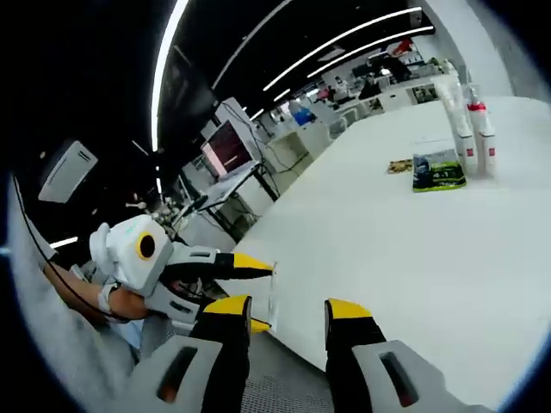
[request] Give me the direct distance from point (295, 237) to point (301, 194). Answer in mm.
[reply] Around 207 mm.
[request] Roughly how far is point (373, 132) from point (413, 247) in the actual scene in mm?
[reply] That's roughly 620 mm.
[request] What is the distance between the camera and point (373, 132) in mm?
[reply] It's about 646 mm away.
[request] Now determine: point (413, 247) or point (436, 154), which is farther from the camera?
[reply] Point (436, 154) sits farther back.
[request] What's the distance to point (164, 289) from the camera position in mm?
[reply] That's 144 mm.
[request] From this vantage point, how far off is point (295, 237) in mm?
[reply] It's 395 mm away.
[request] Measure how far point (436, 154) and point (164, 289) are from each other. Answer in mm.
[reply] roughly 540 mm
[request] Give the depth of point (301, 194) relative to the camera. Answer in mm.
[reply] I'd estimate 564 mm.
